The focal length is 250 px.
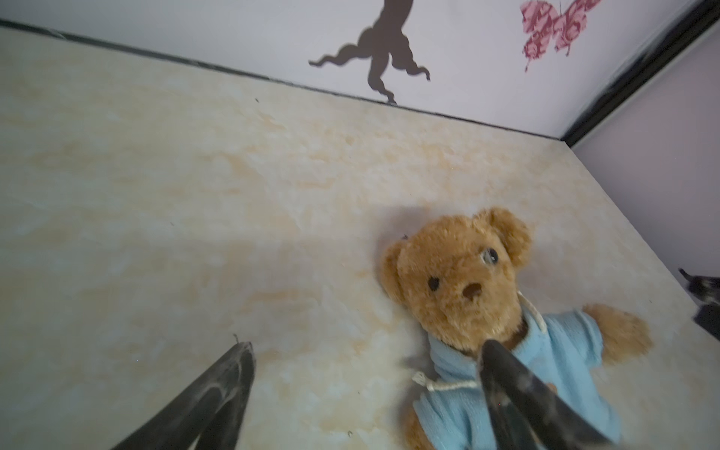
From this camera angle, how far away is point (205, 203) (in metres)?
0.29

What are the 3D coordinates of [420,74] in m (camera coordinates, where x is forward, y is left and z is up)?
(0.530, -0.120, 0.276)

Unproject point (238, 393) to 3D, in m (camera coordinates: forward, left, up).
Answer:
(0.087, 0.044, -0.059)

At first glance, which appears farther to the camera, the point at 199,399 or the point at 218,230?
the point at 218,230

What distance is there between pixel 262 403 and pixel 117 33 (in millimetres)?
536

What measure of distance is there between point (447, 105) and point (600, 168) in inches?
18.04

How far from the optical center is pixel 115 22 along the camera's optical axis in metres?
0.38

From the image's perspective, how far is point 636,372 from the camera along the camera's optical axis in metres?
0.34

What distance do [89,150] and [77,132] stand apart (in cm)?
3.0

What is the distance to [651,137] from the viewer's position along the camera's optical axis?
579 mm

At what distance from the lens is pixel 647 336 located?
205mm

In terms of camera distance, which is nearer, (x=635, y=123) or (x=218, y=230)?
(x=218, y=230)

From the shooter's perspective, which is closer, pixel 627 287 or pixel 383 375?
pixel 383 375

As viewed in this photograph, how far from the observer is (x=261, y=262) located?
270 mm

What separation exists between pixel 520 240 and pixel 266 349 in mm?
259

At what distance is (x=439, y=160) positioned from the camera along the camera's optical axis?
1.530 ft

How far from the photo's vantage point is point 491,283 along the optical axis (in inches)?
7.90

